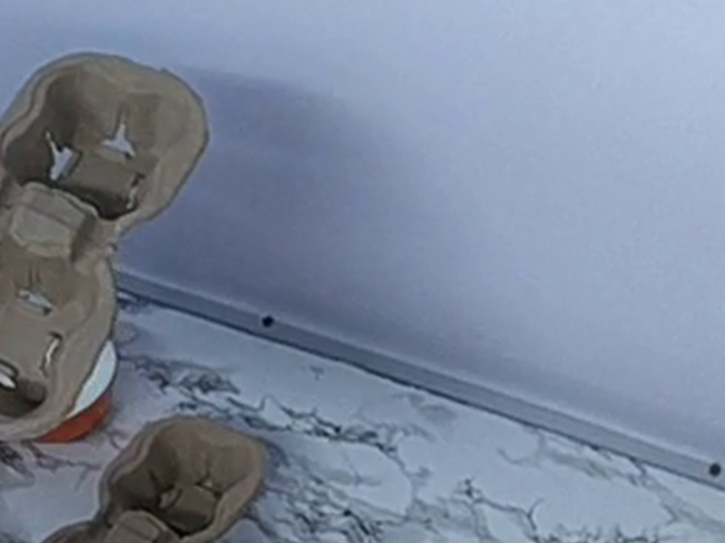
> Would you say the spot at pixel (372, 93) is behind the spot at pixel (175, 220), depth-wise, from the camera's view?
No
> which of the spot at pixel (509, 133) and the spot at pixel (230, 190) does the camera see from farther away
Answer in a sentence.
The spot at pixel (230, 190) is the more distant one.
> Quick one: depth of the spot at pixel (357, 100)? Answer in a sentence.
It's roughly 61.5 centimeters from the lens.
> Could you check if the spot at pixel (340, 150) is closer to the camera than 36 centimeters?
No
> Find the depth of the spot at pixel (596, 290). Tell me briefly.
Looks like 61.1 centimeters.
